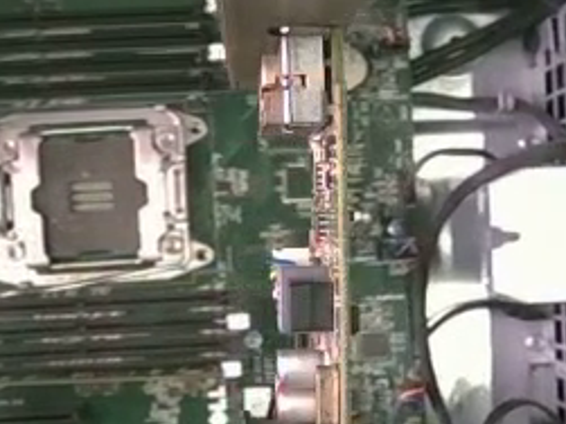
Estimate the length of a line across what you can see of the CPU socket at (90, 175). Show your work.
Physical size ≈ 7.5 cm
Opposite edges: (88, 111), (94, 283)
Size in pixels = √((94 - 88)² + (283 - 111)²) = 172 px
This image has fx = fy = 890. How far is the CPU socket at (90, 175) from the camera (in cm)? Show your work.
Distance = focal length × physical size / size in pixels = 890 × 7.5 / 172 = 38.8 cm
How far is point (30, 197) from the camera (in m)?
0.39
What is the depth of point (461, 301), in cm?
40.9
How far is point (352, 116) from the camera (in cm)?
39.5
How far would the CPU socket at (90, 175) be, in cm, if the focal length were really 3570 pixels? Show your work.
Distance = focal length × physical size / size in pixels = 3570 × 7.5 / 172 = 155.7 cm
